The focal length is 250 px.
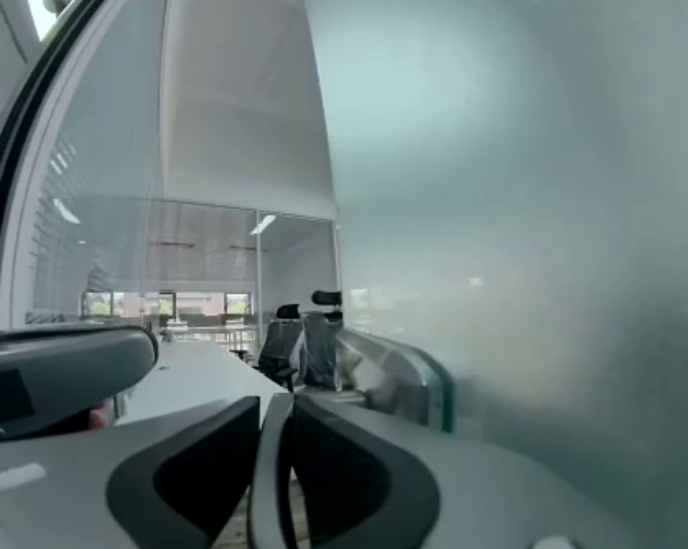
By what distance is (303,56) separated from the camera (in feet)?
6.959

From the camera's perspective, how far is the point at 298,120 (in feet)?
9.995

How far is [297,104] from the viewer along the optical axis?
275.6 centimetres

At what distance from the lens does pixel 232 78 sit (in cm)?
209.5

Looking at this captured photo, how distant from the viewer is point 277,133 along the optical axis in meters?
3.168

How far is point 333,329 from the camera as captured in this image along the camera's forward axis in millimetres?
1875

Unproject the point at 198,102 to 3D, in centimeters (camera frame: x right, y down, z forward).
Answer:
(-158.1, -204.5, 222.3)

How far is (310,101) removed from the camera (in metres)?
2.760

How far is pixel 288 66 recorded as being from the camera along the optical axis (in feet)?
7.170

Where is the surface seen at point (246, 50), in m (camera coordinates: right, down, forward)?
(-0.831, -2.235, 1.829)

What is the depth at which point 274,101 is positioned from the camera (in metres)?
2.596

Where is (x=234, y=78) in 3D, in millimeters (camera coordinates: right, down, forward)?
(-1065, -2156, 2101)
